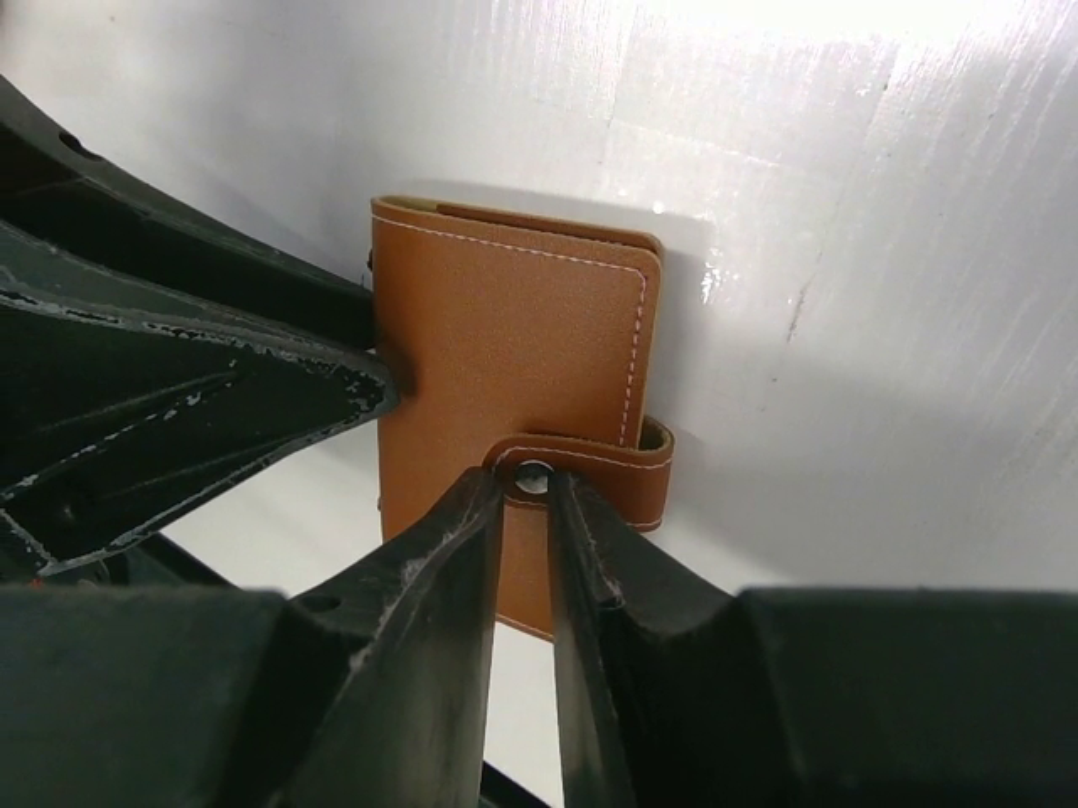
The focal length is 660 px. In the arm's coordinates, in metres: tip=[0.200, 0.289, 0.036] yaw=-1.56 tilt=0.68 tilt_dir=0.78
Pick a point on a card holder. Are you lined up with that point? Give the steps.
Card holder: pixel (514, 318)
Spot straight below the gripper: (543, 469)
Offset right in the picture ≈ -0.010 m
Offset up in the picture ≈ 0.035 m
Picture right, in the arm's axes = (cos(yaw), sin(yaw)) = (cos(-1.56), sin(-1.56)) = (0.011, -1.000)
Picture up, in the arm's axes = (-sin(yaw), cos(yaw)) = (1.000, 0.011)
Move = offset right × picture right + offset up × picture up = -0.010 × (0.011, -1.000) + 0.035 × (1.000, 0.011) = (0.035, 0.010) m
Target = tip + move = (0.200, 0.289) + (0.035, 0.010) = (0.235, 0.299) m
Length of the move = √(0.035² + 0.010²) = 0.036 m
Lined up (within 0.02 m)? 0.036 ≥ 0.02, so no
